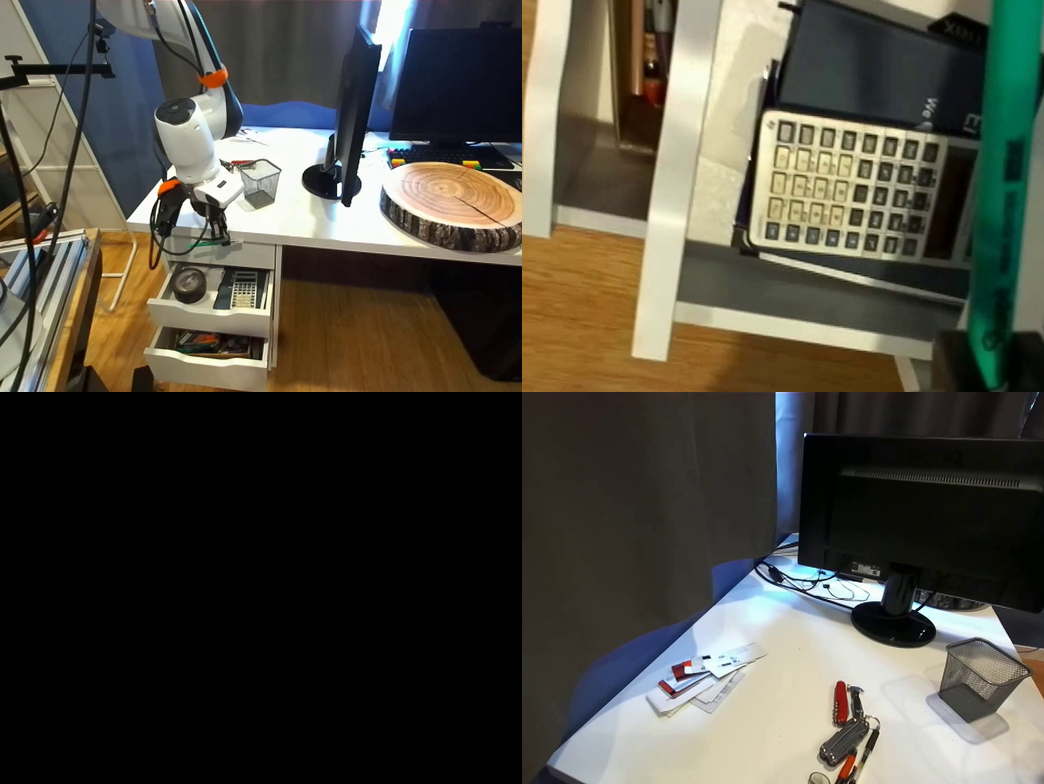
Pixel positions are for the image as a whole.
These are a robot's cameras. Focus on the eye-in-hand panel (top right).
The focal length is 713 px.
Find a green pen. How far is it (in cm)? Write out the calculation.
Location: (1011, 122)
Edges: (976, 164), (1029, 169)
Apparent span = sqrt((1029 - 976)^2 + (169 - 164)^2) = 53 px
True span: about 1.0 cm
Distance from the camera = focal length * true span / apparent span = 713 * 1.0 / 53 = 13.5 cm
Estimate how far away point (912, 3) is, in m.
0.357
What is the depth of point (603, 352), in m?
0.993
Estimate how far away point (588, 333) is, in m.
0.975
